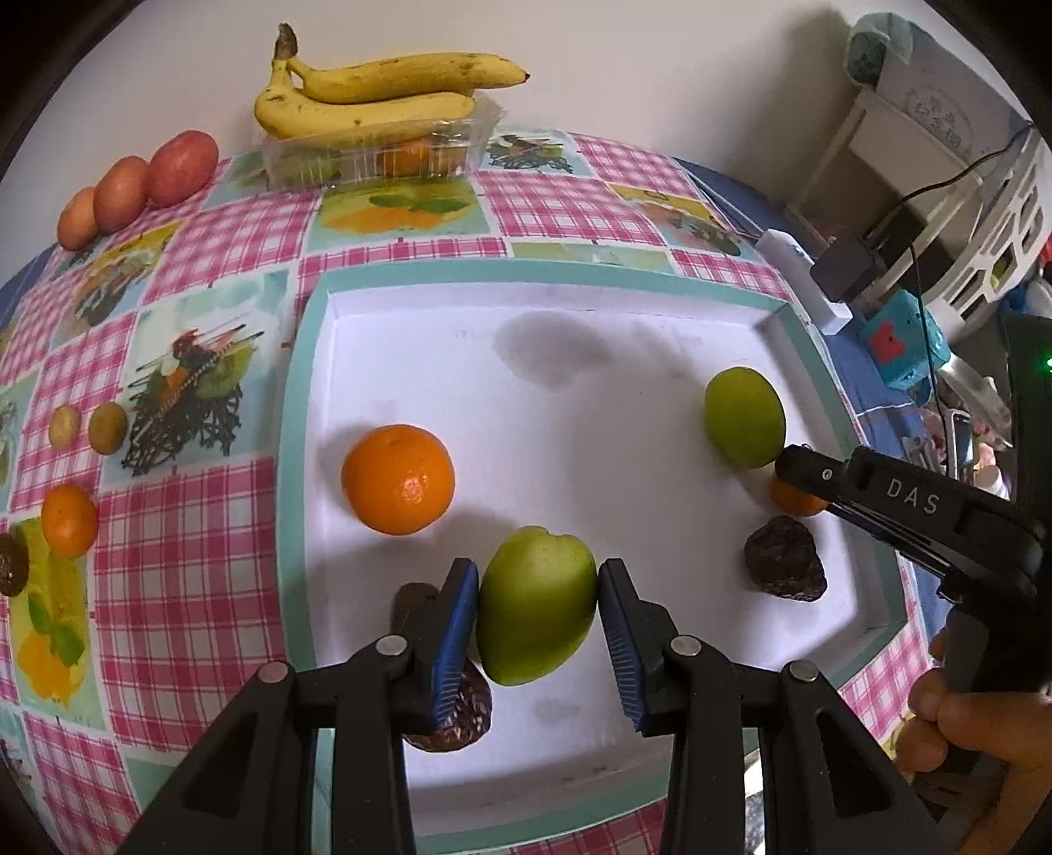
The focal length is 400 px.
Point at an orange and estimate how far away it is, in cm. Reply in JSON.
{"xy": [396, 479], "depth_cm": 12.1}
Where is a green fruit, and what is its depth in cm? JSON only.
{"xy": [538, 592], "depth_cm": 10.5}
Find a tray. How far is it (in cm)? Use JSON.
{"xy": [560, 381], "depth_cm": 18.7}
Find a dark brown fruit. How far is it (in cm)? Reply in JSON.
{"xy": [783, 562], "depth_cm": 14.3}
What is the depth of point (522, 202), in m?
0.244
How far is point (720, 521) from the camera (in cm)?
17.5
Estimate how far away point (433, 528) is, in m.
0.147
